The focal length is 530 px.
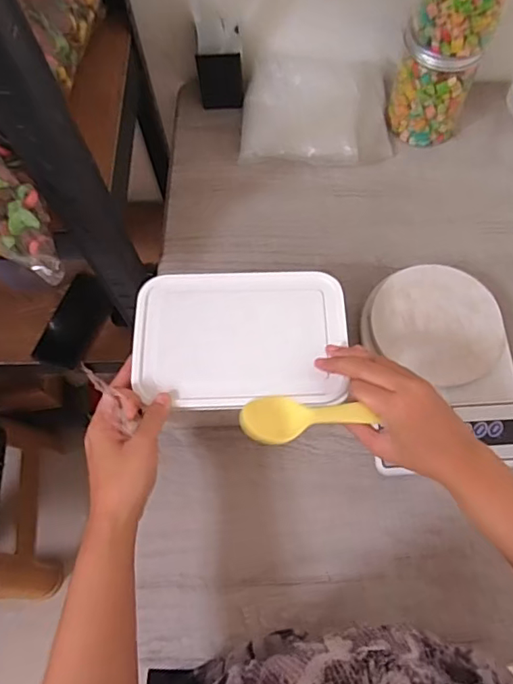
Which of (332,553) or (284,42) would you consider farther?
(284,42)

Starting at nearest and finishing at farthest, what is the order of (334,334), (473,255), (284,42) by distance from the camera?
(334,334) → (473,255) → (284,42)

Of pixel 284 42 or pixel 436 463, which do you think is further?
pixel 284 42

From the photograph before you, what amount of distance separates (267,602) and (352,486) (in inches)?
5.05

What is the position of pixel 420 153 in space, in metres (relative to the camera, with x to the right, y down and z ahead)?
(0.211, -0.242, 0.669)

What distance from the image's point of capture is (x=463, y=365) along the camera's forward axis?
0.515 meters

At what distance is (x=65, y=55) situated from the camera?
0.500m

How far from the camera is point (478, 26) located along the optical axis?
1.699ft

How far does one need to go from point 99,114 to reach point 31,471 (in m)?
0.803

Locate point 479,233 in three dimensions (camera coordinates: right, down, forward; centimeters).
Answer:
(26.8, -13.0, 61.9)

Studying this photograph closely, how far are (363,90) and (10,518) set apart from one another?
1.015 meters

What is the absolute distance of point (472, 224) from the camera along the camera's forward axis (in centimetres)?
62.6

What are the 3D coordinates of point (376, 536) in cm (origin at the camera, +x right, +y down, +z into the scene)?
(11.2, 18.2, 48.7)

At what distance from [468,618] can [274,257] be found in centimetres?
41.4

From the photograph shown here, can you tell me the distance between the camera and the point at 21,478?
3.680ft

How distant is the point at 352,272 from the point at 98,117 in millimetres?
329

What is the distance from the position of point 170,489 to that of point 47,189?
0.952 ft

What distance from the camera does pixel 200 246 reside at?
2.055 feet

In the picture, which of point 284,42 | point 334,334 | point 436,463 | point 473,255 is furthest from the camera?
point 284,42

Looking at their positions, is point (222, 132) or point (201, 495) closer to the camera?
point (201, 495)

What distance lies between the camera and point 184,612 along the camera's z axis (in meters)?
0.466

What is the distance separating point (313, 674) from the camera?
33.0 cm

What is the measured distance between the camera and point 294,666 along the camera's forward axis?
0.344 m
